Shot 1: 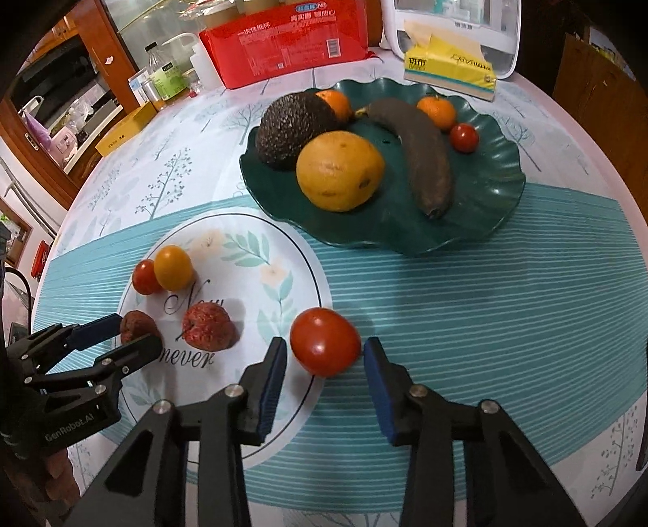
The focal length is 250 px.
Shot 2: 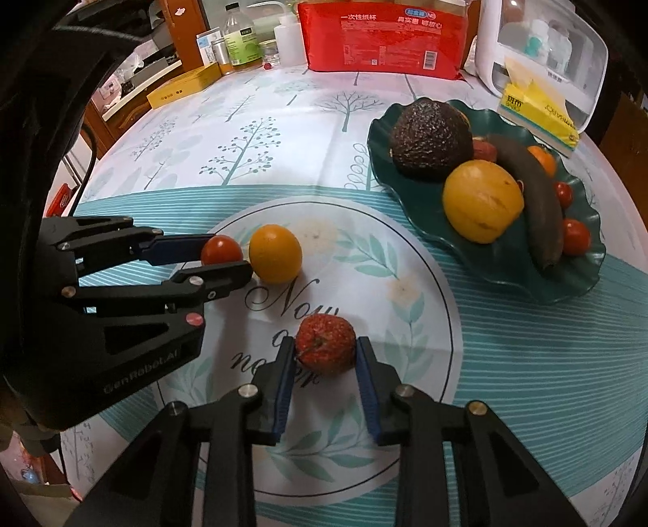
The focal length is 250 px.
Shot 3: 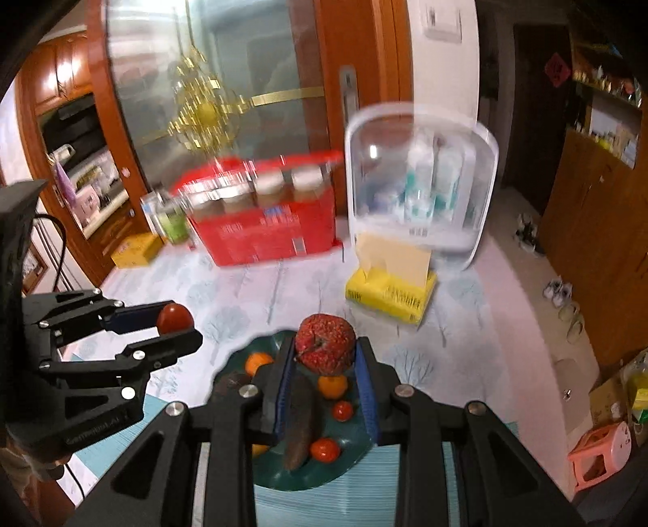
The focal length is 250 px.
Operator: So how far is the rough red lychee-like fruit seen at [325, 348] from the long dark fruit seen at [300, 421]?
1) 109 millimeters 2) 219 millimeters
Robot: 2
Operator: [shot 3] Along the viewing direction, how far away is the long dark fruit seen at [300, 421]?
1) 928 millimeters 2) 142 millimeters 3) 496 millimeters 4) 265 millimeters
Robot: 4
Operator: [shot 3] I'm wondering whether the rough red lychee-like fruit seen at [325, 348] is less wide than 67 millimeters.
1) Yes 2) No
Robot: 1
